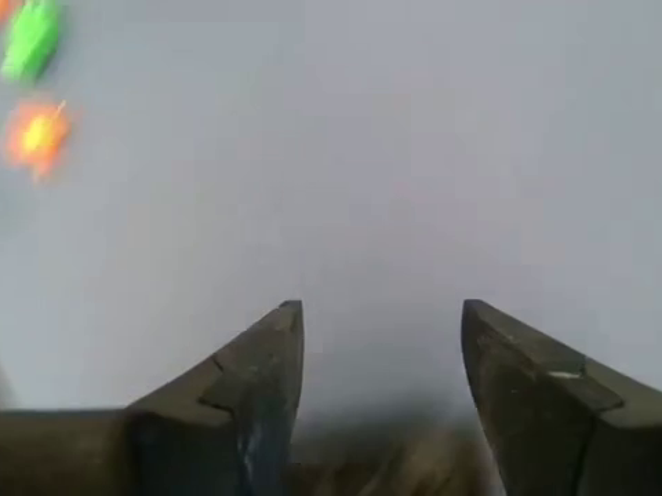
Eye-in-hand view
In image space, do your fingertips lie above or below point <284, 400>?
Above
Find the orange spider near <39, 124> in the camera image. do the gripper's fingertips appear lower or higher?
Lower
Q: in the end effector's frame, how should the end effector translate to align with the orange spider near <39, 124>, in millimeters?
167 millimeters left; 33 millimeters up
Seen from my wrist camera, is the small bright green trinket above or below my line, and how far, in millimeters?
78 millimeters up
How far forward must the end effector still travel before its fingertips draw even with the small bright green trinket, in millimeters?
146 millimeters
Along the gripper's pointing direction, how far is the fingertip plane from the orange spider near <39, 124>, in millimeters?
139 millimeters
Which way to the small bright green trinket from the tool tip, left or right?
Left
